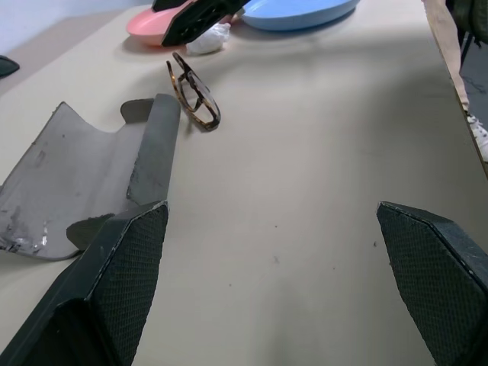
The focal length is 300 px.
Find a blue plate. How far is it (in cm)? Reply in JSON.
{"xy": [256, 17], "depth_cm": 41.9}
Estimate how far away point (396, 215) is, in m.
0.090
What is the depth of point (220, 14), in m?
0.315
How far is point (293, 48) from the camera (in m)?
0.380
